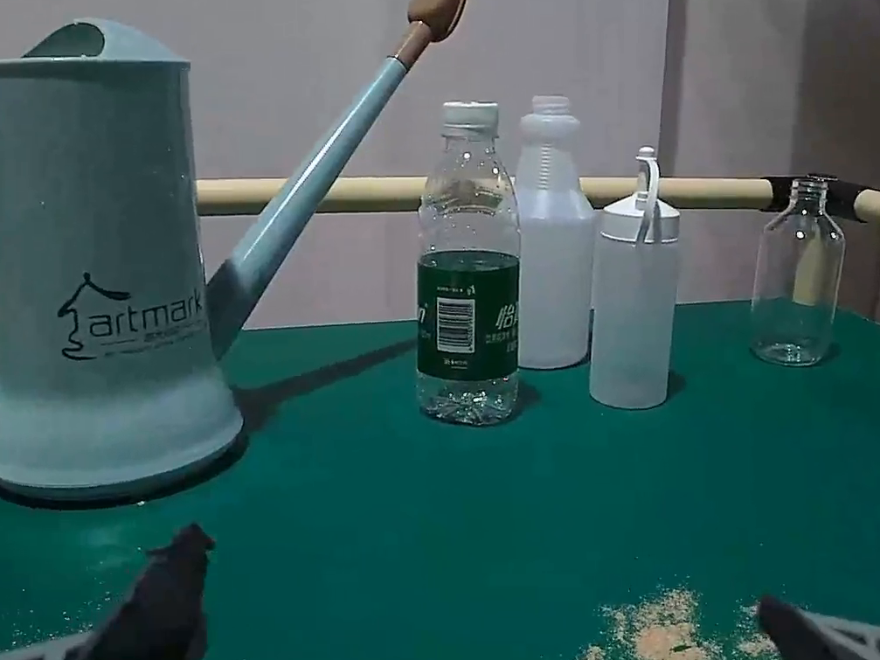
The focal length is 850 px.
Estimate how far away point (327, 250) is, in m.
1.663
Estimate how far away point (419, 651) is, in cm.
30.8
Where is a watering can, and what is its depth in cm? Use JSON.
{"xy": [102, 395], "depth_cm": 39.6}
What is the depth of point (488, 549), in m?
0.379
